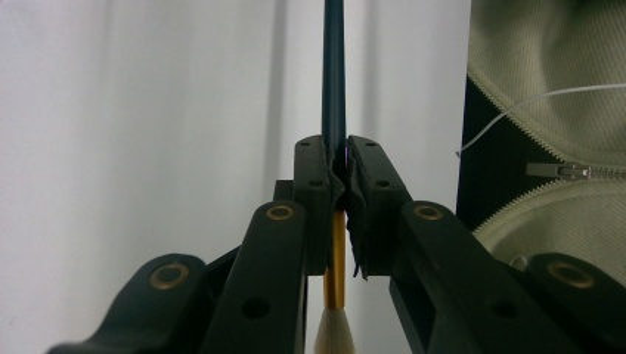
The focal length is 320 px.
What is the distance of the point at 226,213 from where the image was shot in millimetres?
166

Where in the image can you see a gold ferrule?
(335, 258)

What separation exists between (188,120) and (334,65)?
9.5cm

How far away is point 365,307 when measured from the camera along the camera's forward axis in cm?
17.4

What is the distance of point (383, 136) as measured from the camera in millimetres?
175

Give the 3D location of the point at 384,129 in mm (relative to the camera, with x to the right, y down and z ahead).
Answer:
(39, -26, 175)

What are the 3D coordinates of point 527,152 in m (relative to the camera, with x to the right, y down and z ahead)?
(0.138, -0.016, 0.204)

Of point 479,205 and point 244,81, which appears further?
point 479,205

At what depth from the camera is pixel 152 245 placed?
0.162m

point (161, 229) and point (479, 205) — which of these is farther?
point (479, 205)

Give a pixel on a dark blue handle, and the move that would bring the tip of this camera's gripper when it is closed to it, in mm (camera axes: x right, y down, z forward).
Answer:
(335, 67), offset (2, -30, -7)

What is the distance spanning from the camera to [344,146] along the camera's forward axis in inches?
3.80

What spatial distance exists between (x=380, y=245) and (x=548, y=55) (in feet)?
0.734

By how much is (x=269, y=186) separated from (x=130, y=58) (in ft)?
0.312

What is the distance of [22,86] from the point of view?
0.155 m

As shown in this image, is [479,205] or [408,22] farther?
[479,205]

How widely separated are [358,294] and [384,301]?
1.6cm

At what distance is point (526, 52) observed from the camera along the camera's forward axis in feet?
0.712

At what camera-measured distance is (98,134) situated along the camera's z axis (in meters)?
0.159
